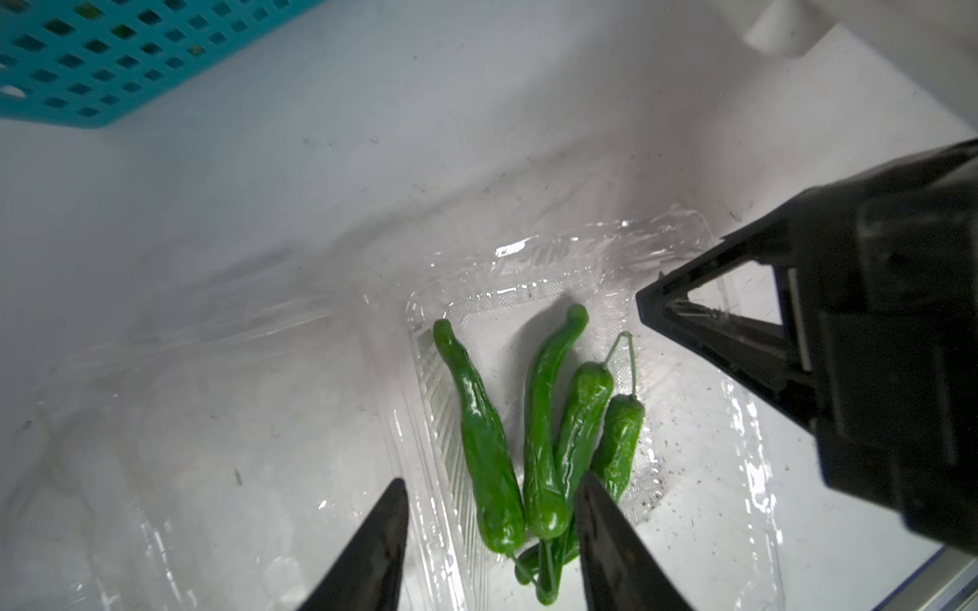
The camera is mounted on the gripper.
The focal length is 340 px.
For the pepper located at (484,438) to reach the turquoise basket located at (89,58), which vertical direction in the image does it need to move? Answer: Up.
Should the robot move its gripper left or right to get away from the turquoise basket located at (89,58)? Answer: Right.
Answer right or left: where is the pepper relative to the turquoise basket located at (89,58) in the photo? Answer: Right.
